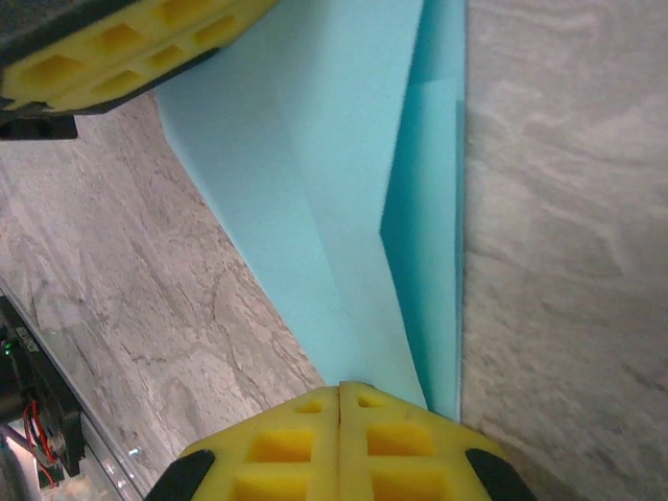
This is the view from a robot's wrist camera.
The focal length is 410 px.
The spot at pixel (340, 449) is at a depth of 0.065 meters.
The spot at pixel (139, 58) is at a depth of 0.077 meters.
The spot at pixel (575, 458) is at a depth of 0.064 meters.
The spot at pixel (391, 124) is at a depth of 0.075 meters.
The spot at pixel (332, 245) is at a depth of 0.092 meters.
The spot at pixel (315, 346) is at a depth of 0.100 meters.
In the real scene, the spot at pixel (575, 458) and the spot at pixel (139, 58) are separated by 0.103 meters, point to point.
